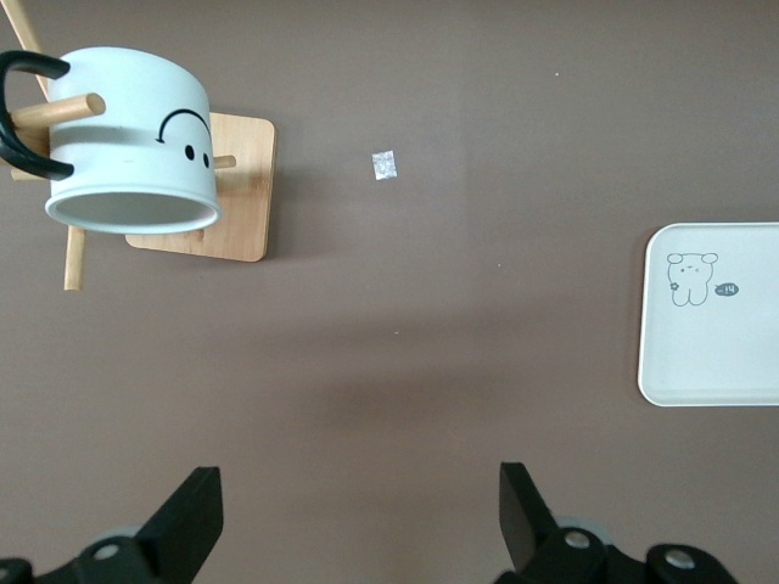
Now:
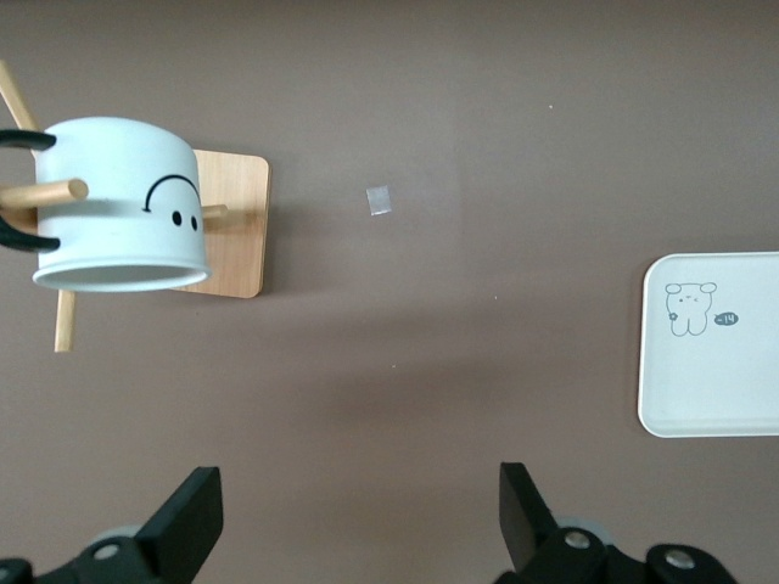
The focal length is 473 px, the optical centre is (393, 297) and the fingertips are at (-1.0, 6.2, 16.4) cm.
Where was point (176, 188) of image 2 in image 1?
[189, 123]
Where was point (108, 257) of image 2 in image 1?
[122, 184]
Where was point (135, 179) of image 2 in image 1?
[149, 109]
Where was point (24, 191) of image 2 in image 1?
[40, 108]
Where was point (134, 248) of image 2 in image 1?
[148, 177]
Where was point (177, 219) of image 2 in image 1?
[189, 153]
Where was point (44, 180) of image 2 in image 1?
[60, 100]
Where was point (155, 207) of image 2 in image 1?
[168, 139]
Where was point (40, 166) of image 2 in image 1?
[53, 94]
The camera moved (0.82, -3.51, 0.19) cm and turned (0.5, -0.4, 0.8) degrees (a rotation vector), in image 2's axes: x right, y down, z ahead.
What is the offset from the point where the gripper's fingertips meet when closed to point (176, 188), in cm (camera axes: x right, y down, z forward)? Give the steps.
Same point in image 1: (189, 123)
Lens distortion: small
Corrected for the turn = (189, 123) rotated by (-0.5, 0.4, -0.8) degrees = (191, 131)
Disparity in y = 131 - 188 = -57 px
Pixels from centre = 131 - 297 = -166 px
Depth = (focal length * move down - pixels from centre * move ahead) / disparity = (473 * (-3.51) - (-166) * 0.19) / (-57) = (-1660.23 - (-31.54)) / (-57) = -1628.69 / (-57) = 28.6 cm
Right of the camera = (x - centre x) * depth / focal length = (176 - 393) * 28.6 / 473 = -13.1 cm
Down from the camera = (y - centre y) * depth / focal length = (188 - 297) * 28.6 / 473 = -6.6 cm
From the fingertips = (right, down, depth) - fingertips = (-13.1, -6.6, 28.6) - (-1.0, 6.2, 16.4) = (-12.1, -12.8, 12.2) cm
Between the fingers? no
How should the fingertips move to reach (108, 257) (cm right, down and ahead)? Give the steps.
Same point in image 1: (122, 184)
Lens distortion: small
Corrected for the turn = (122, 184) rotated by (-0.5, 0.4, -0.8) degrees = (125, 193)
Disparity in y = 193 - 257 = -64 px
Pixels from centre = 193 - 297 = -104 px
Depth = (focal length * move down - pixels from centre * move ahead) / disparity = (473 * (-3.51) - (-104) * 0.19) / (-64) = (-1660.23 - (-19.76)) / (-64) = -1640.47 / (-64) = 25.6 cm
Right of the camera = (x - centre x) * depth / focal length = (108 - 393) * 25.6 / 473 = -15.4 cm
Down from the camera = (y - centre y) * depth / focal length = (257 - 297) * 25.6 / 473 = -2.2 cm
From the fingertips = (right, down, depth) - fingertips = (-15.4, -2.2, 25.6) - (-1.0, 6.2, 16.4) = (-14.4, -8.4, 9.2) cm
Between the fingers? no
